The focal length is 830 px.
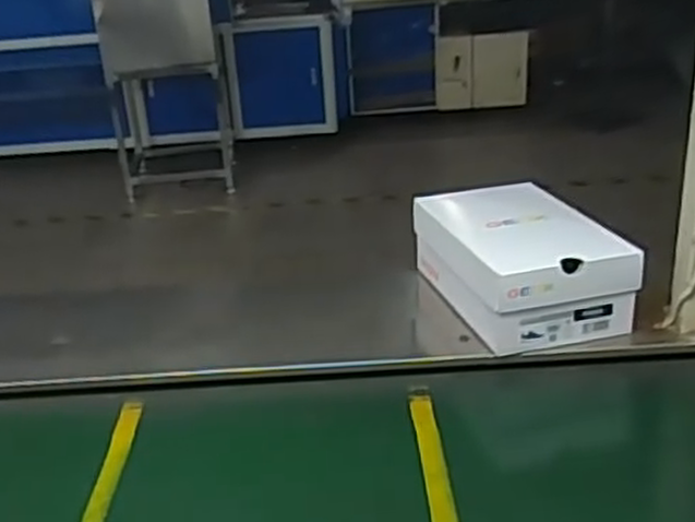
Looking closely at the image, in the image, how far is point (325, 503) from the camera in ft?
2.815

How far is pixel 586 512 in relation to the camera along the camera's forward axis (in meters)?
1.102

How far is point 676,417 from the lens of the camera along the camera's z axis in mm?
1083

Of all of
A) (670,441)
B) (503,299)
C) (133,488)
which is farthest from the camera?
(670,441)

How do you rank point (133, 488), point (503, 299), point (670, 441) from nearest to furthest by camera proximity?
1. point (133, 488)
2. point (503, 299)
3. point (670, 441)

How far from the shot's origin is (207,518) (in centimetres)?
84.6

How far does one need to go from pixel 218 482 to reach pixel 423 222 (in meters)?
0.500

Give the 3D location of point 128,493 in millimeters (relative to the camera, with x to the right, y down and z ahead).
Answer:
(-231, 245, 862)

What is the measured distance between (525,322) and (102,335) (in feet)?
1.857

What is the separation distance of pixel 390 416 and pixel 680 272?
399mm

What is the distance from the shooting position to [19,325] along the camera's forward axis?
1.163 m

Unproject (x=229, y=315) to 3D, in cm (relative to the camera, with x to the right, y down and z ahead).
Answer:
(-16.7, 7.7, 116.5)

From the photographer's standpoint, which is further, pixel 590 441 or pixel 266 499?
pixel 590 441

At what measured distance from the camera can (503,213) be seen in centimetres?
114.8

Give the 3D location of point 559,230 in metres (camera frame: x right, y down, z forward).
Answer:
(0.268, -0.038, 1.067)

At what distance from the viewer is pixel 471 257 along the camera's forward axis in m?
1.055

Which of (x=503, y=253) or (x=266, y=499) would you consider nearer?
(x=266, y=499)

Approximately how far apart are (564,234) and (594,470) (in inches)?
12.42

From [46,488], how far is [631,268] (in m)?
0.719

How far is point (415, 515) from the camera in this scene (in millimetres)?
815

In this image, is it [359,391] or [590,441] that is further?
[590,441]

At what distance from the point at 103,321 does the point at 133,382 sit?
0.539 ft

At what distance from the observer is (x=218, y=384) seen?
1023 millimetres
